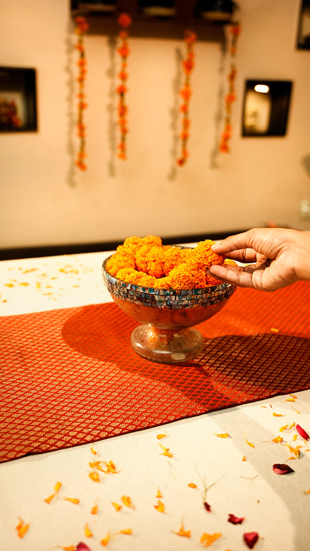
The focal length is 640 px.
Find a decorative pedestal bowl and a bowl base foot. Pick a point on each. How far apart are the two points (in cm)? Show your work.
Decorative pedestal bowl: pixel (167, 316), depth: about 100.3 cm
Bowl base foot: pixel (166, 343), depth: about 107.3 cm
Gap in the image plane: about 5.1 cm
Depth gap = 107.3 - 100.3 = 7.0 cm
Straight-line distance = sqrt(gap in the image plane^2 + depth gap^2) = sqrt(5.1^2 + 7.0^2) = 8.7 cm
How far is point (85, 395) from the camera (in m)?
0.961
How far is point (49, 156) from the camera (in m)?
2.870
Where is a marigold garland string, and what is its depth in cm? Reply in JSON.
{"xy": [81, 84], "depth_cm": 278.0}
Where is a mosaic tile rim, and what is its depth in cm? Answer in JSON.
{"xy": [165, 293], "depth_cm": 97.7}
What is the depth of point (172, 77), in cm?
301.2
